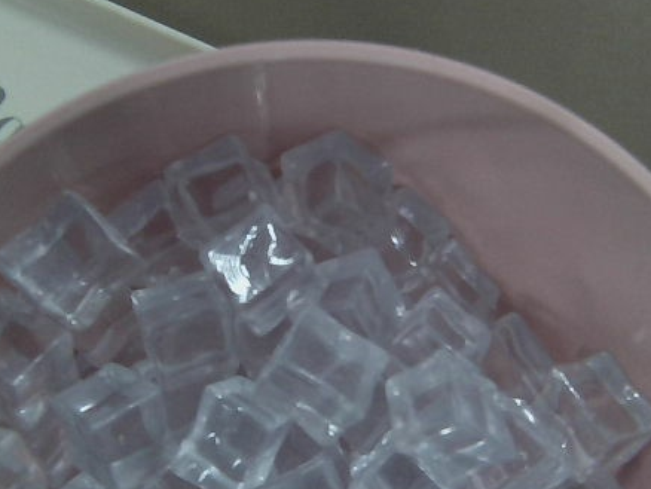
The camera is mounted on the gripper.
Tell me the distance from the camera to the ice near (269, 422).
A: 168mm B: 356mm
A
Give an estimate of the distance between the ice near (269, 422) and point (241, 159).
A: 65mm B: 30mm C: 44mm
A
how far away is point (161, 433) from point (513, 81)
A: 237mm B: 162mm
B
Distance from camera: which is greater, point (241, 159) or point (97, 6)?
A: point (241, 159) B: point (97, 6)
B
what is distance of point (537, 85) to the camera
A: 443mm B: 240mm C: 818mm
B
What's the z-distance of point (161, 433) from the camera?
A: 76mm B: 168mm C: 368mm
B
Between point (416, 439) and point (513, 81), which is further from where the shot was taken?
A: point (513, 81) B: point (416, 439)
A
Please report the distance between the lens and point (101, 69).
A: 740mm B: 1346mm C: 407mm D: 223mm
D
